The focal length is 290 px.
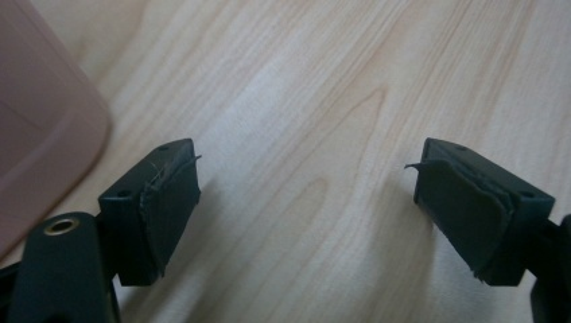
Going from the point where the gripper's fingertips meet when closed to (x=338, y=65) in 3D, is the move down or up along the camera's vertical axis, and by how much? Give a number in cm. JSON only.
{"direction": "up", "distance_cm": 4.5}

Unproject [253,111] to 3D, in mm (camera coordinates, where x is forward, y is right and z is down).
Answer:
(119, -13, -21)

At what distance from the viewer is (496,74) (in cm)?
12.7

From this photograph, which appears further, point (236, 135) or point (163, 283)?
point (236, 135)

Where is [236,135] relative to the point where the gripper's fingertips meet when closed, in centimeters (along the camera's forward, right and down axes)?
(0.2, -2.9, -1.2)

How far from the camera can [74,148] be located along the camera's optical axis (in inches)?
3.82

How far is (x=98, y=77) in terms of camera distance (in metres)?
0.126

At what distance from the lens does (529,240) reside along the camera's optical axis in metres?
0.065

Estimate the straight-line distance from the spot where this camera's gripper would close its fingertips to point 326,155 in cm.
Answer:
0.7

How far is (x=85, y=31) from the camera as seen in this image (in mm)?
138

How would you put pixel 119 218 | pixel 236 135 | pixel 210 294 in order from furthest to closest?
pixel 236 135 > pixel 210 294 > pixel 119 218

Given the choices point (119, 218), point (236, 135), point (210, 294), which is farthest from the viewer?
point (236, 135)

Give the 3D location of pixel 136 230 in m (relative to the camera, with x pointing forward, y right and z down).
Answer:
(0.062, -0.032, 0.015)

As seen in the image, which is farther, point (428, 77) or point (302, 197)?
point (428, 77)

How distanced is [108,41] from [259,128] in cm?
8.6

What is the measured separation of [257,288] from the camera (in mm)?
91

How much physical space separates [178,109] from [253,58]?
0.132 ft

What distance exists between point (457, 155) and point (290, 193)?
5.3cm

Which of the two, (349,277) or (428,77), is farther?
(428,77)

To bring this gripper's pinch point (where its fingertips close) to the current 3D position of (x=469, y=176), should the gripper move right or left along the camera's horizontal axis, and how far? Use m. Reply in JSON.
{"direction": "right", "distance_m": 0.037}

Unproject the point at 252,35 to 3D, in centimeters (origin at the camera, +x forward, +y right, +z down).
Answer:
(13.6, -1.5, -5.9)

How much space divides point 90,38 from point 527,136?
19.4 centimetres

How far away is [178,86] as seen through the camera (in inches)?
4.87

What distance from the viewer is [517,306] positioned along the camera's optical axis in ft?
0.292

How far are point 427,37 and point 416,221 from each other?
9.0 centimetres

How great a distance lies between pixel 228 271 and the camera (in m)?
0.093

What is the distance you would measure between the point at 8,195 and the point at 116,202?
5.2 cm
